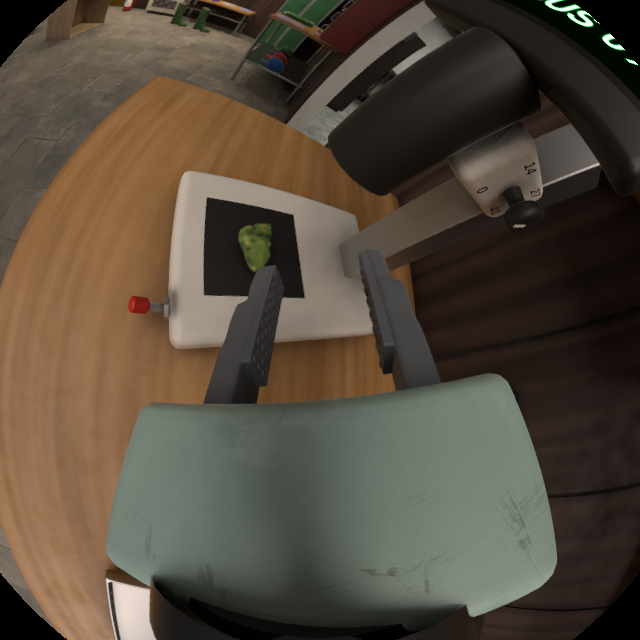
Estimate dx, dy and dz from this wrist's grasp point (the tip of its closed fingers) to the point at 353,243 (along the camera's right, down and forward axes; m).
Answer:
(0.035, -0.046, 0.115)

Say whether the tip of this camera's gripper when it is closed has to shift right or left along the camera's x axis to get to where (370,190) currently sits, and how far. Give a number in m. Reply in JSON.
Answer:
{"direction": "right", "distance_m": 0.026}

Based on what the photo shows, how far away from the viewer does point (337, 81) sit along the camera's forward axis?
122.1 cm

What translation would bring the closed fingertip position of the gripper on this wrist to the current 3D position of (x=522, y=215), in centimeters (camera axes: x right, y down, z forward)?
(10.2, -1.9, -4.4)

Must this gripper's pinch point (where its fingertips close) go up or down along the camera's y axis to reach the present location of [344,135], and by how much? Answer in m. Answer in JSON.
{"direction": "up", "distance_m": 0.053}

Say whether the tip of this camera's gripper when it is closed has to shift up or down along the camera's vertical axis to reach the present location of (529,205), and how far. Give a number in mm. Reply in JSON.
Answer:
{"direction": "up", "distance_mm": 24}

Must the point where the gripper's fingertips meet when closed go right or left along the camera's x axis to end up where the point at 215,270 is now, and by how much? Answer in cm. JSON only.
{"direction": "left", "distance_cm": 7.9}

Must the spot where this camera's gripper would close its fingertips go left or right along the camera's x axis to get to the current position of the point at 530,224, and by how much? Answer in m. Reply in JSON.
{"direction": "right", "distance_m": 0.114}

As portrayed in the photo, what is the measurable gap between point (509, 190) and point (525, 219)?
0.068 ft

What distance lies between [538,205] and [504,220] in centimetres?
2.3

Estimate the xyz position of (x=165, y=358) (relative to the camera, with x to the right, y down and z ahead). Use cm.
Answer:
(-12.1, 3.0, 16.5)

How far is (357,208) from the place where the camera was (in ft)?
1.219

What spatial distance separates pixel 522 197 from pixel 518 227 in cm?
1.9

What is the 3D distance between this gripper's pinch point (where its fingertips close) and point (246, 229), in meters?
0.079

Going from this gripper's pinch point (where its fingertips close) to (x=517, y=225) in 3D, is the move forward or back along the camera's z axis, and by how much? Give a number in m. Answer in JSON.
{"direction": "back", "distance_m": 0.038}

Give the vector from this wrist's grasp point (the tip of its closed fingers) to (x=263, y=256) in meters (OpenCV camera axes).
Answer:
(-0.043, -0.015, 0.050)

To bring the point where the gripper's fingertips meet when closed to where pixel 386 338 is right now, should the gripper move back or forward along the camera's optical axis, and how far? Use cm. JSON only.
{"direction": "back", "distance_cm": 5.9}

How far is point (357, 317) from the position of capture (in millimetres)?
256

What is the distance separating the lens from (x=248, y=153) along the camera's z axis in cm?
25.9

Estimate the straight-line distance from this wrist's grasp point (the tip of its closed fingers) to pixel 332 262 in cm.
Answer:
12.5
